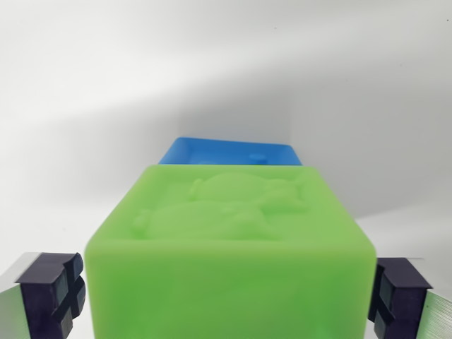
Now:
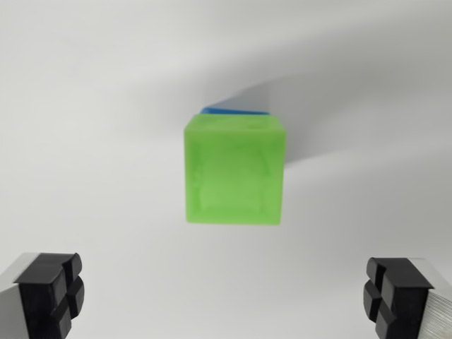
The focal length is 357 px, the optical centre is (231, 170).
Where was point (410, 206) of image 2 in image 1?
out of view
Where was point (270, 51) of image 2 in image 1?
[295, 39]
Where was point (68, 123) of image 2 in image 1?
out of view
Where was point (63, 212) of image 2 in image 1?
out of view
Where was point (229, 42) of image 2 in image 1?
[221, 21]
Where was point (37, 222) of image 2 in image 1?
out of view
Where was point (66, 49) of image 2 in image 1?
out of view
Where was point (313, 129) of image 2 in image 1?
[368, 172]
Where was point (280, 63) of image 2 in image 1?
[312, 59]
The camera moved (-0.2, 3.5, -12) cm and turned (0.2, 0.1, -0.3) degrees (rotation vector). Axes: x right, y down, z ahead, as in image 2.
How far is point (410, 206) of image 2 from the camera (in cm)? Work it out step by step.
In image 1: out of view, so can't triangulate
Estimated depth ≈ 30.8 cm
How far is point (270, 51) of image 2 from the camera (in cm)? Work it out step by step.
In image 1: (295, 39)
Lens distortion: small
Without the rotation = (295, 39) rotated by (-0.2, -0.1, 0.3) degrees = (295, 41)
Parallax in x = 295 - 270 = 25 px
Pixels from centre = 295 - 231 = 64 px
Depth = (focal length × move right - pixels from centre × move ahead) / parallax = (357 × (-0.2) - 64 × (-12)) / 25 = (-71.4 - (-768)) / 25 = 696.6 / 25 = 27.9 cm
